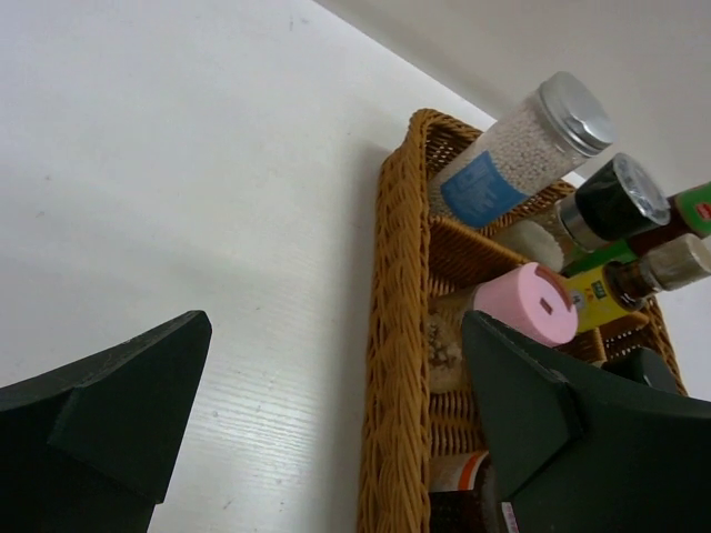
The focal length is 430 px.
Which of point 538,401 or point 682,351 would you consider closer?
point 538,401

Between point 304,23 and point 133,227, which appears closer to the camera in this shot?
point 133,227

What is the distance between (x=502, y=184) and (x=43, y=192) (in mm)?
286

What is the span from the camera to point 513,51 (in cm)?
51.0

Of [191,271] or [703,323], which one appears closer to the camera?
[191,271]

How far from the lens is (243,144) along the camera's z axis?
1.070ft

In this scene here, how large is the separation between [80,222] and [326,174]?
183 mm

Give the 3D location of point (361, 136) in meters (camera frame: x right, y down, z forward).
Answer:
(0.013, -0.127, 0.402)

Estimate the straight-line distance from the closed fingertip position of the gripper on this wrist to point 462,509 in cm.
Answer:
12.6

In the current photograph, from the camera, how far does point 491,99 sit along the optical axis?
1.852 ft

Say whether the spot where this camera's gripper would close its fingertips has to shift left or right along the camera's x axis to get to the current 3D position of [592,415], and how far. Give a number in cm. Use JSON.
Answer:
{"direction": "right", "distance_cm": 4.4}

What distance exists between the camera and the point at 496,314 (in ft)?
0.759

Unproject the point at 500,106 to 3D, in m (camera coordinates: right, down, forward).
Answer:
(0.204, -0.222, 0.573)

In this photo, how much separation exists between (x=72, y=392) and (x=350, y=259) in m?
0.258

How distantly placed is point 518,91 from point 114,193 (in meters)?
0.499

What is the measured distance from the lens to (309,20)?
44.4 centimetres

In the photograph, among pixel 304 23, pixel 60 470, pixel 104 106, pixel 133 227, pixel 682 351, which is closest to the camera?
pixel 60 470

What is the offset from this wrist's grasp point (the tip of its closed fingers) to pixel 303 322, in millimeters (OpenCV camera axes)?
(-24, 16, 136)

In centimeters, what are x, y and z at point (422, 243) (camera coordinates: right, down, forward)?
(5.0, -1.9, 28.8)

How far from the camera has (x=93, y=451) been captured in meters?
0.085

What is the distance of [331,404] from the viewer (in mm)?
270

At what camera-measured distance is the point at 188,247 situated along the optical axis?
0.880 ft

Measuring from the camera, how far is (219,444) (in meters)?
0.228

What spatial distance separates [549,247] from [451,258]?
89mm

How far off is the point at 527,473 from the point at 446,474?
0.464 ft

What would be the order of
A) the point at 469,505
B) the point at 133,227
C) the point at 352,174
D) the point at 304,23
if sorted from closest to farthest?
1. the point at 469,505
2. the point at 133,227
3. the point at 352,174
4. the point at 304,23

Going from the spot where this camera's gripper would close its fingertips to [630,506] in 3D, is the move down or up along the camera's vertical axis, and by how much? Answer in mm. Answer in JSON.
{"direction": "down", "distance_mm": 18}
